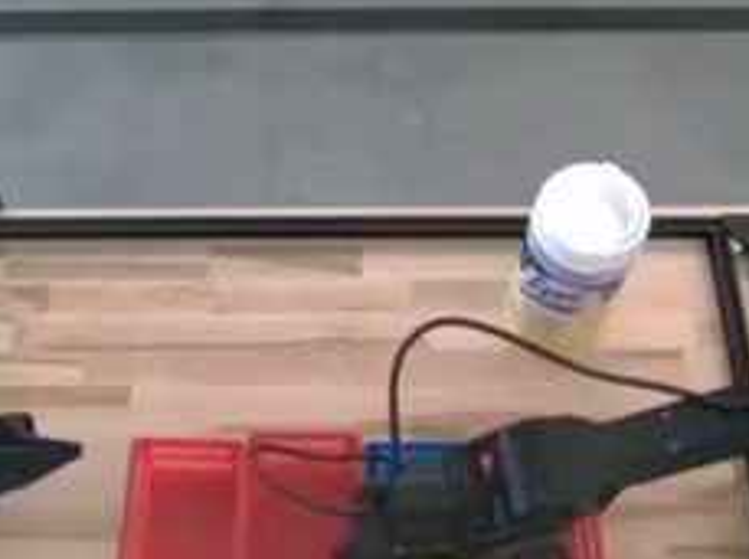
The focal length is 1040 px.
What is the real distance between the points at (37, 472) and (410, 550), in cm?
29.6
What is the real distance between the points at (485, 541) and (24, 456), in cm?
35.9
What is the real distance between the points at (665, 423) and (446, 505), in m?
0.158
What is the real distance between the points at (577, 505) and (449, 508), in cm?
9.0
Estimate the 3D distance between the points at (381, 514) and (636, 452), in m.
0.180
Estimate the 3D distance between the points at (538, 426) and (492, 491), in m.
0.078
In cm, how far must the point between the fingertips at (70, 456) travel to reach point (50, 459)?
2.8
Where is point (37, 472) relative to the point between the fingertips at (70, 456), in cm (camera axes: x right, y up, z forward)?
-1.9, -1.1, -2.7
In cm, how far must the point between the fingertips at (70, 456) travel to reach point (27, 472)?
4.0
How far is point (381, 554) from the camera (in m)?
0.741
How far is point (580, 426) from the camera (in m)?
0.706
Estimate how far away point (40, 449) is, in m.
0.871
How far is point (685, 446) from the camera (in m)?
0.676
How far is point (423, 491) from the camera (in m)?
0.736
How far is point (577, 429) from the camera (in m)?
0.705
